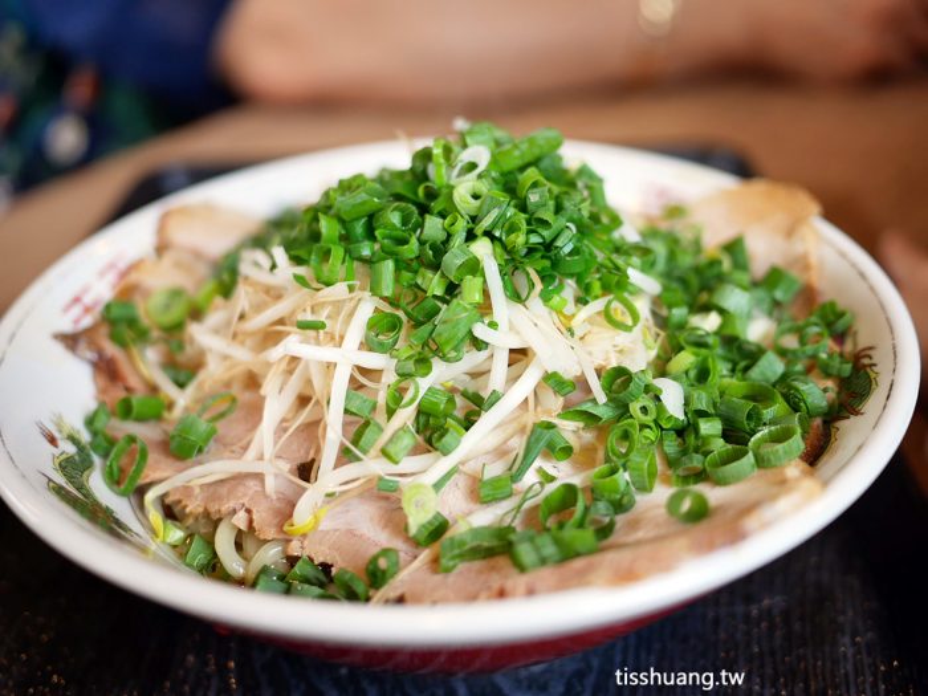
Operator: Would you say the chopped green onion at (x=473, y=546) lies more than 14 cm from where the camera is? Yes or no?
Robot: Yes.
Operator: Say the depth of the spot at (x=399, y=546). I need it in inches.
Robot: 12.0 in.
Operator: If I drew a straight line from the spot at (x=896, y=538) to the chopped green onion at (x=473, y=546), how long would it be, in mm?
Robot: 136 mm.
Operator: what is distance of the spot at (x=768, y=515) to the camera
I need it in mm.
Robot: 270 mm.
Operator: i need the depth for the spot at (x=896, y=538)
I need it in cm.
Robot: 35.2 cm.
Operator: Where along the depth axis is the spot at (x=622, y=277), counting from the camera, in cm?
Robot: 33.4 cm.
